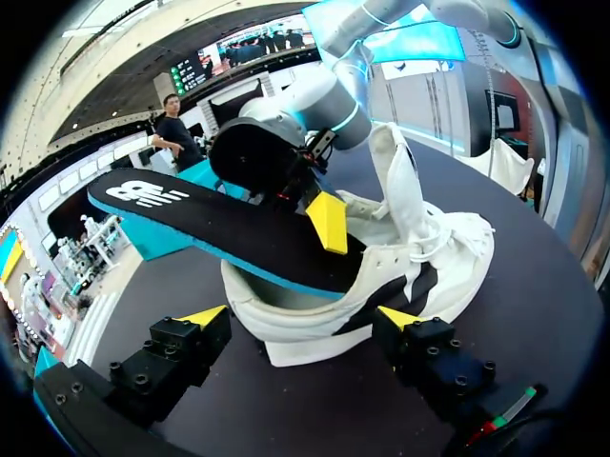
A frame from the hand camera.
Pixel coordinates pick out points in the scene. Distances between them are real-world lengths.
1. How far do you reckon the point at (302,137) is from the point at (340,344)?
Just about 0.261 meters.
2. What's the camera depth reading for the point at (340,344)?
About 0.159 meters from the camera.
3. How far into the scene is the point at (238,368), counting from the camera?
Estimated at 0.177 meters.
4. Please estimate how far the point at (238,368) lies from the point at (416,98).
My estimate is 4.409 meters.
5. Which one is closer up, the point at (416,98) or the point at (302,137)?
The closer one is the point at (302,137).
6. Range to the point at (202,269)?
Looks like 0.344 meters.
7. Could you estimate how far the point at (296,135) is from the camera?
Estimated at 0.254 meters.
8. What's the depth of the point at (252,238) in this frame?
The depth is 0.110 meters.
